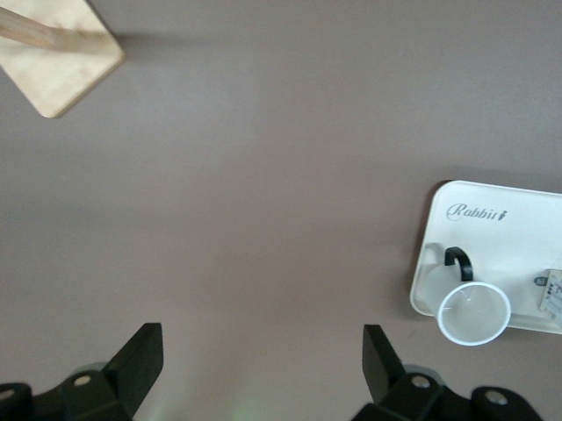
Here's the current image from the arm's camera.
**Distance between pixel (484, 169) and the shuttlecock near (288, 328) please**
I can't answer that: there isn't a shuttlecock in the photo.

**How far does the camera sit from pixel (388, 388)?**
It's roughly 0.113 m from the lens.

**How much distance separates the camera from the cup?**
0.523 m.

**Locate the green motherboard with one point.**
This photo doesn't show any green motherboard.

